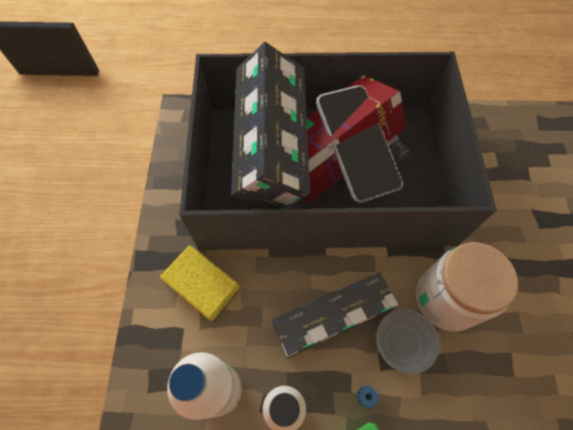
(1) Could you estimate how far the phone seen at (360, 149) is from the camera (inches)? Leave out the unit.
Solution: 21.9
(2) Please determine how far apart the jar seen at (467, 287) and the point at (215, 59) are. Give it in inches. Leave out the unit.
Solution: 18.0
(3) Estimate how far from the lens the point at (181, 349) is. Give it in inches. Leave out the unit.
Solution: 20.9
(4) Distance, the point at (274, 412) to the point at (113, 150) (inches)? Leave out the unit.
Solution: 52.0
